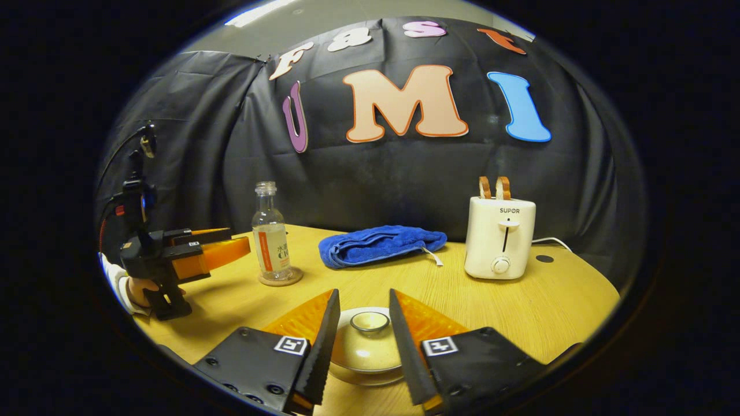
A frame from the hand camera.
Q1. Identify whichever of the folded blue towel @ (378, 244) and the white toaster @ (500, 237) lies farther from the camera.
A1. The folded blue towel is further.

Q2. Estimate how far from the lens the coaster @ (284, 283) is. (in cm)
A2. 28.9 centimetres or so.

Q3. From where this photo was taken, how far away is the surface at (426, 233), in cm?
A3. I'd estimate 52.5 centimetres.

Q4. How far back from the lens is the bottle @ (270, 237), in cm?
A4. Close to 28.5 centimetres.

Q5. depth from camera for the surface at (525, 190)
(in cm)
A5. The depth is 40.8 centimetres.

